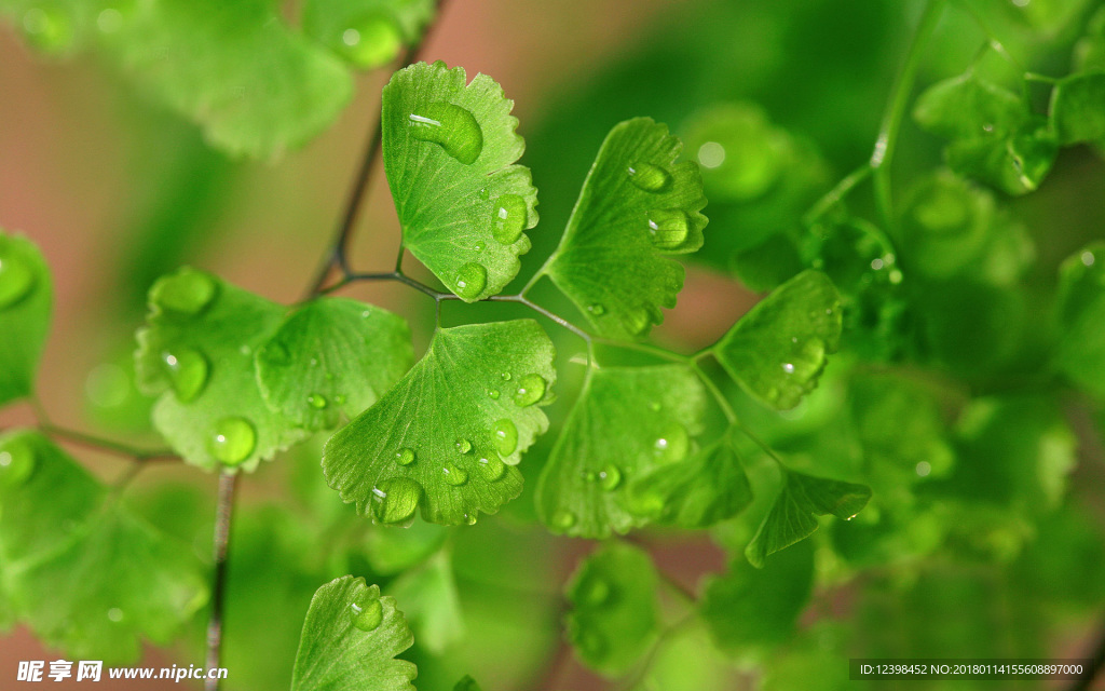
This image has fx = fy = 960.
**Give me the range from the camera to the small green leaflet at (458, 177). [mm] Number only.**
53

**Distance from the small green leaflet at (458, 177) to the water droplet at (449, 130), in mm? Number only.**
3

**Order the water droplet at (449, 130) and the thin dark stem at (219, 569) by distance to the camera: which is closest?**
water droplet

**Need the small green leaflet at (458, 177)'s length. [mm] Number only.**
13

